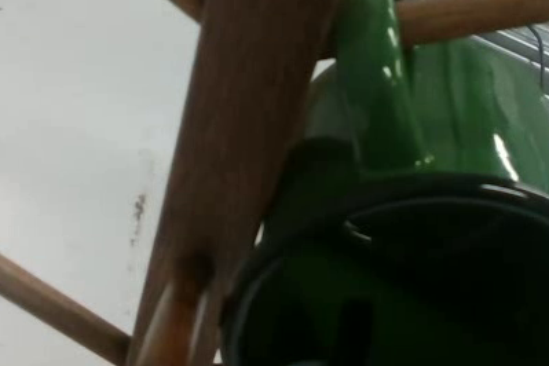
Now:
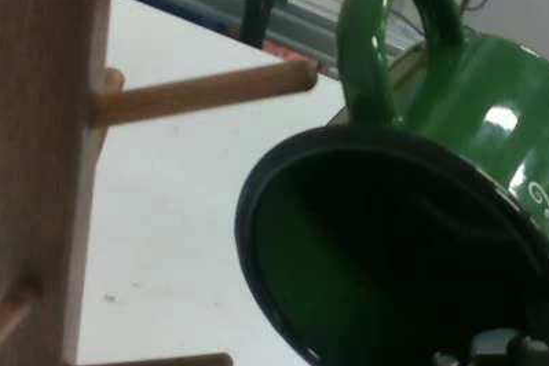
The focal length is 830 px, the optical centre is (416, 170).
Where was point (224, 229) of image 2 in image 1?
hidden
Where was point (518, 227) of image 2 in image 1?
moved
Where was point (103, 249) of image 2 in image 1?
hidden
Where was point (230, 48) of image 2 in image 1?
hidden
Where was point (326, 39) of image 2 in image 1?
hidden
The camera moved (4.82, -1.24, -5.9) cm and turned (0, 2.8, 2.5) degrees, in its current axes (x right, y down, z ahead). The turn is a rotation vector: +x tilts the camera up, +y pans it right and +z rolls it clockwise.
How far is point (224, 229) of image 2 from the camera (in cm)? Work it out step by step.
Same point in image 1: hidden, so can't triangulate
Depth ≈ 57.4 cm
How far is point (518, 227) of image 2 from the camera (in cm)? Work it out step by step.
Same point in image 1: it moved, so can't triangulate
Depth ≈ 16.1 cm
